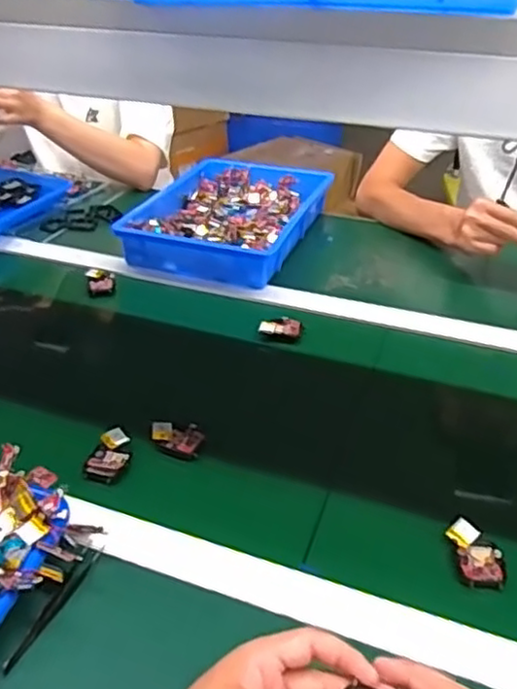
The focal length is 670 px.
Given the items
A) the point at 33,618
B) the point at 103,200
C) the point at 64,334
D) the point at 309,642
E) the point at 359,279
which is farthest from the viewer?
the point at 64,334

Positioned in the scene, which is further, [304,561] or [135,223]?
[135,223]

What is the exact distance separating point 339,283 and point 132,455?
42.2 centimetres

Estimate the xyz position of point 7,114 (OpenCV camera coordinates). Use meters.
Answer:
(-0.408, -0.374, 1.049)

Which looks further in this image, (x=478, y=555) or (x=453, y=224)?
(x=453, y=224)

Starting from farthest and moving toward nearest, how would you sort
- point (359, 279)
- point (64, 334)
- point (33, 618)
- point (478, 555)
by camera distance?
point (64, 334)
point (359, 279)
point (478, 555)
point (33, 618)

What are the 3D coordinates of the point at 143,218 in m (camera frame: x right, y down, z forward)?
(-0.172, -0.190, 0.982)

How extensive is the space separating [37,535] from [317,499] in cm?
24.5

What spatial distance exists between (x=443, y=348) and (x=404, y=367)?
0.082 meters

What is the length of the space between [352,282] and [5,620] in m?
0.624

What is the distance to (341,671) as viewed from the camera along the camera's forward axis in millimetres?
410

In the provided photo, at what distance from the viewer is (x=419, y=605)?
1.771 ft

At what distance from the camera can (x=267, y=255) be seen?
88.6 centimetres

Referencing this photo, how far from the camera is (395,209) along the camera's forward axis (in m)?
1.062

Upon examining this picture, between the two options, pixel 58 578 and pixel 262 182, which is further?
pixel 262 182

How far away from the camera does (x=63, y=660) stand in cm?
49.1

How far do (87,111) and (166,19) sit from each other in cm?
96.9

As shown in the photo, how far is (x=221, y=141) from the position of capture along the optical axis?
2.663m

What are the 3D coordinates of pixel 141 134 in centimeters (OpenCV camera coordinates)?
(-21.8, -39.1, 121.3)

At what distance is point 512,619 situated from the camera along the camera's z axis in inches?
20.53

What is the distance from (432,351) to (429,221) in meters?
0.273

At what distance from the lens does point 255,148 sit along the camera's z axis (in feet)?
8.712

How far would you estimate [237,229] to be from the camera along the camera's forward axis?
99.6 centimetres
